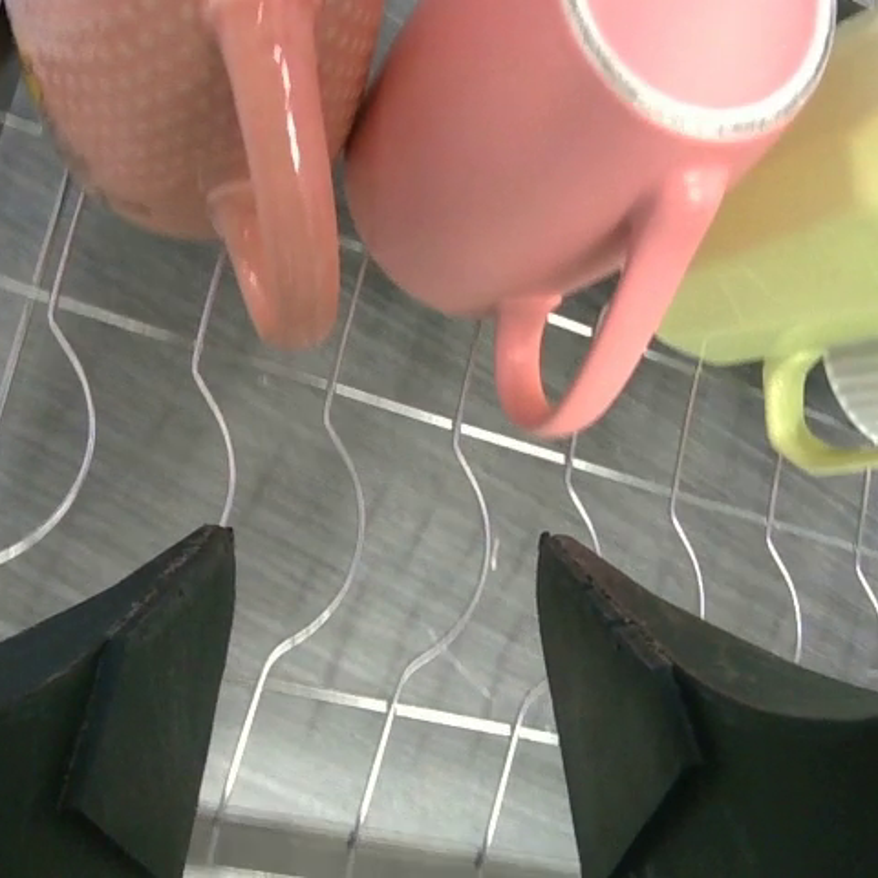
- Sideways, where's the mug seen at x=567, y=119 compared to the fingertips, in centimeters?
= 3.1 to the right
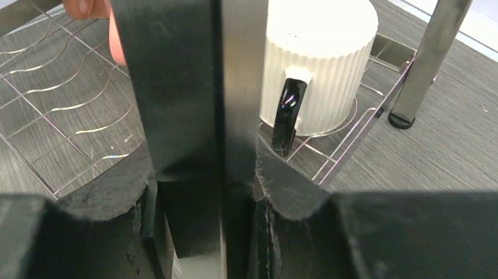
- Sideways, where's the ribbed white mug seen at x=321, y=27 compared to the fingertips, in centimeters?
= 7.3 to the right
